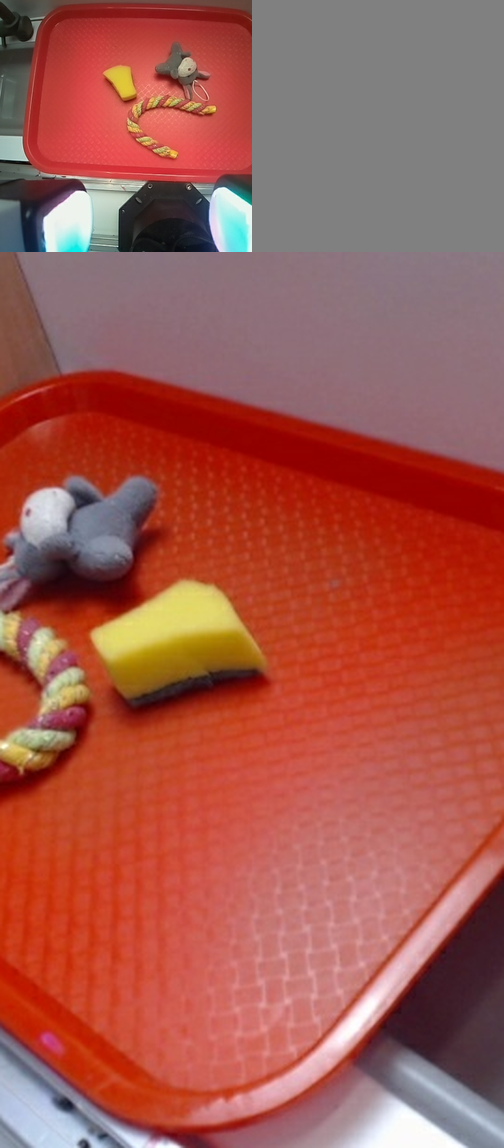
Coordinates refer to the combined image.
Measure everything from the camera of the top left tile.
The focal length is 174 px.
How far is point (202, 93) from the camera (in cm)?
29.7
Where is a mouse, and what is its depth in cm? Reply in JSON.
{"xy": [180, 65], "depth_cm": 27.4}
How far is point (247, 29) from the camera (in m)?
0.304
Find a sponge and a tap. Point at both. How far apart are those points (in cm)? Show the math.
Sponge: at (121, 82), depth ≈ 29.1 cm
Tap: at (10, 23), depth ≈ 28.5 cm
Difference across the image ≈ 23.4 cm
Depth difference = 29.1 - 28.5 = 0.6 cm
Total distance = √(difference across the image² + depth difference²) = √(23.4² + 0.6²) = 23.4 cm
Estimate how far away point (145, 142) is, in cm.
28.7
